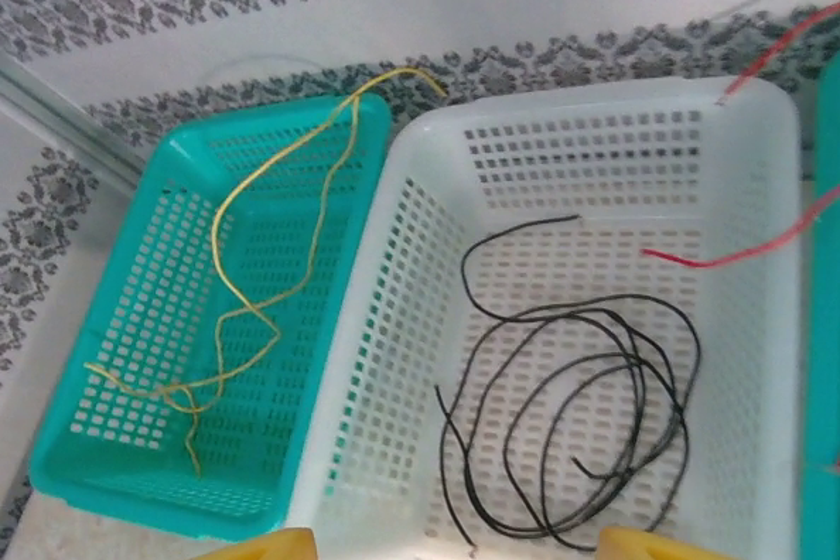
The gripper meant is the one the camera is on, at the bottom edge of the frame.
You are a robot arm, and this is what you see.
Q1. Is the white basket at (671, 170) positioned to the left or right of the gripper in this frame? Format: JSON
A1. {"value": "right"}

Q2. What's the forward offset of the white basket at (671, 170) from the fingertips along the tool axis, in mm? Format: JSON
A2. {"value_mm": 336}

